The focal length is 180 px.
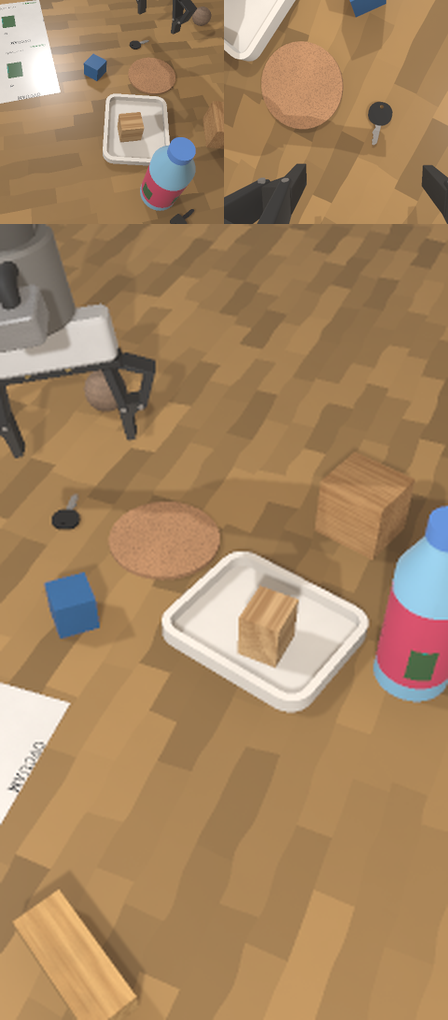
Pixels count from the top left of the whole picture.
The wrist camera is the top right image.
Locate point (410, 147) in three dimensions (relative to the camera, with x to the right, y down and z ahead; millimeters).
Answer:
(79, 37, 183)

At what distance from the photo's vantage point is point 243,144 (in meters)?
0.236

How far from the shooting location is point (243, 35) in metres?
0.215

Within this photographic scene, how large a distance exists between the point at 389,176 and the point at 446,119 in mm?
84

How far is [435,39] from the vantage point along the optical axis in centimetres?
16.6

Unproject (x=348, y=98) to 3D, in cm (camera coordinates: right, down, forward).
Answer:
(1.4, -1.5, 19.4)

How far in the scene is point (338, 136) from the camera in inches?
7.95

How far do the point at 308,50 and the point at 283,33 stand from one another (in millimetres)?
37

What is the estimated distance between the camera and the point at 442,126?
0.172 metres

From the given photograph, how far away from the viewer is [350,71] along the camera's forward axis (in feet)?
0.625

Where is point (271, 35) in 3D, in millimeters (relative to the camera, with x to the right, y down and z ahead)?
(-71, -86, 208)

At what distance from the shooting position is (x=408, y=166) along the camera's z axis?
0.185 metres

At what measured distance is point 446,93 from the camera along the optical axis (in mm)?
168

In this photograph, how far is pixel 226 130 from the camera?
0.786 feet
